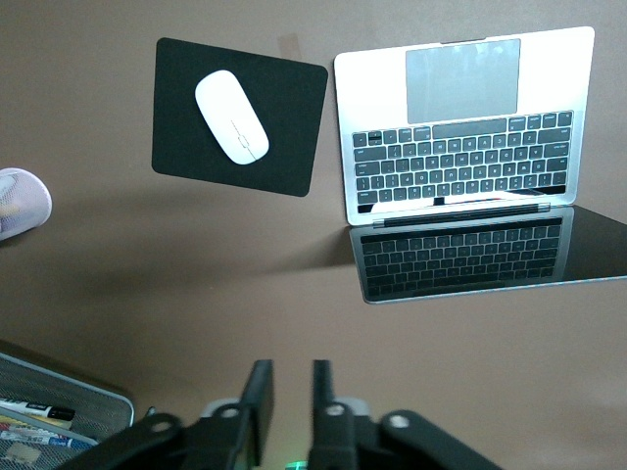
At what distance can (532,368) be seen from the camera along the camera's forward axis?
1.910 feet

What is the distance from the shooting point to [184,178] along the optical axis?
49.4cm

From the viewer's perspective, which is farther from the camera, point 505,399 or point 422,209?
point 505,399

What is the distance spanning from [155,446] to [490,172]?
48.8cm

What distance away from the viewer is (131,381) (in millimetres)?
591

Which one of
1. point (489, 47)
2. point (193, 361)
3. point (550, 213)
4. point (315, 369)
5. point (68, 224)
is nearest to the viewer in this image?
point (315, 369)

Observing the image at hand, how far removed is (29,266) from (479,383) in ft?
2.26

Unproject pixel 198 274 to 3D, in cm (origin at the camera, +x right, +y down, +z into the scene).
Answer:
(-16.7, 5.0, 53.5)

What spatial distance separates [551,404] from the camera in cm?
60.3

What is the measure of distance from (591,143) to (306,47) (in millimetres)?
378

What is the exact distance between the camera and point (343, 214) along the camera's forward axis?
1.671ft

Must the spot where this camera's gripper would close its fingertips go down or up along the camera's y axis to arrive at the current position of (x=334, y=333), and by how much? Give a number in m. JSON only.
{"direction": "down", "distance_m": 0.078}

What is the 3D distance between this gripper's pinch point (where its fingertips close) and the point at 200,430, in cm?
6.0

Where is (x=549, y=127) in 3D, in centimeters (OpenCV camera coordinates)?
(28.9, -13.9, 46.8)

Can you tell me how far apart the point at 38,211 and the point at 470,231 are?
54.6 cm

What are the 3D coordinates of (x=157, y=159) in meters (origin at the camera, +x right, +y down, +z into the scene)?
(-0.205, -0.103, 0.486)

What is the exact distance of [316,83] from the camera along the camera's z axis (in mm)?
457

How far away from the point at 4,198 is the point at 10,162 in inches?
2.74

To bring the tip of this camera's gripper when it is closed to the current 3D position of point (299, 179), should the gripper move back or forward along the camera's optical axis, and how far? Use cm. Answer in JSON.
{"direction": "forward", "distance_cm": 33.0}

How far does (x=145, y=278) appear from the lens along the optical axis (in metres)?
0.54

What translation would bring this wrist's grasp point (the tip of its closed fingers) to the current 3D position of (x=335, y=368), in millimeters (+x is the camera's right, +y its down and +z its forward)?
(39, 137, 418)

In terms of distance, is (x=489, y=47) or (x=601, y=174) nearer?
(x=489, y=47)

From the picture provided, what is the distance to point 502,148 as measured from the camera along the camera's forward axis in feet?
1.56

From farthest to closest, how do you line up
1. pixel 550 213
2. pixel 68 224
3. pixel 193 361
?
pixel 193 361
pixel 68 224
pixel 550 213

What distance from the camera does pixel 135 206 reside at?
505 millimetres

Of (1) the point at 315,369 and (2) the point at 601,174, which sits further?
(2) the point at 601,174

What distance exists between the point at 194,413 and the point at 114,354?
0.16 meters
